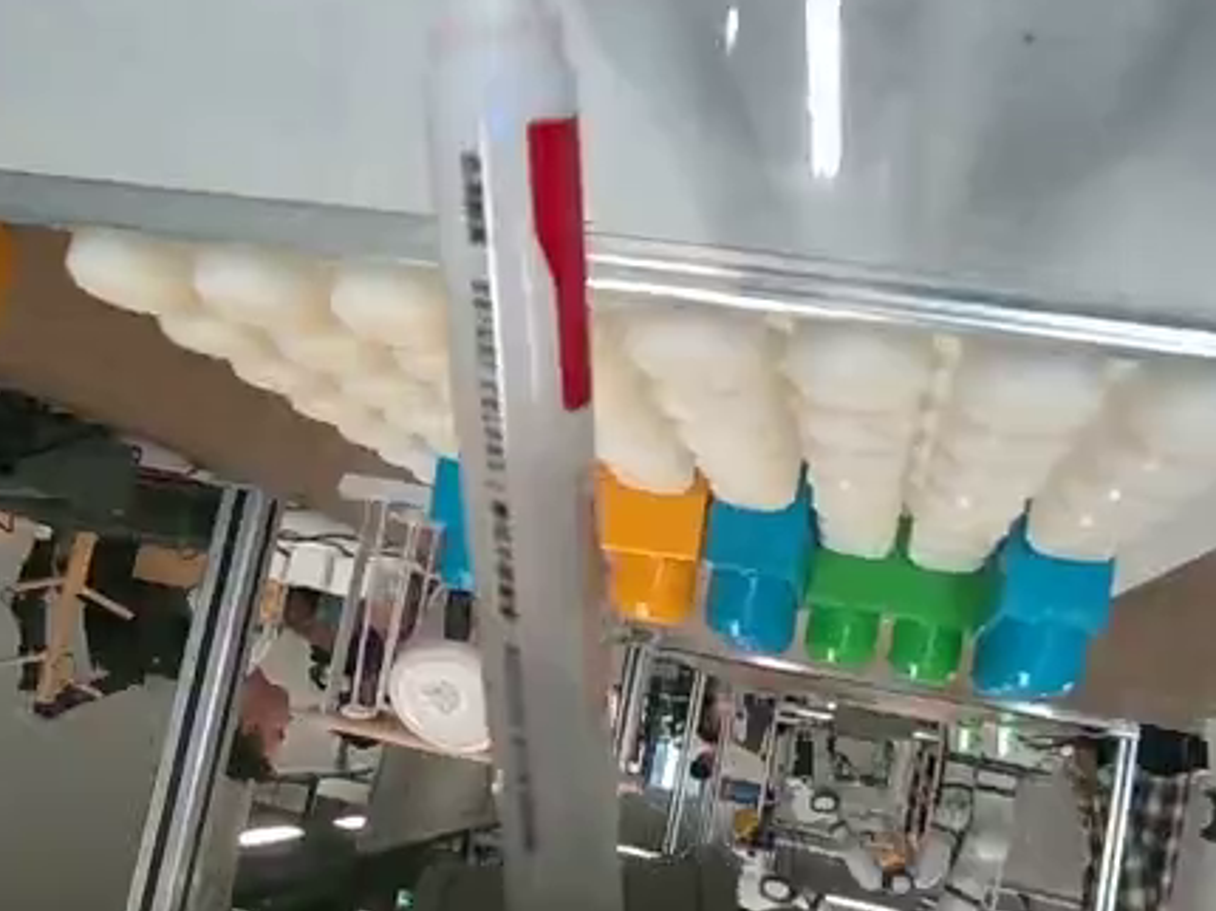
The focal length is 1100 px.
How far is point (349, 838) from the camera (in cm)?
499.3
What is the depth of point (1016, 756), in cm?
332.8
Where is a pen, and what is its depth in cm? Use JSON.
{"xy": [518, 553], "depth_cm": 10.4}
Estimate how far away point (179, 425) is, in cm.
67.4
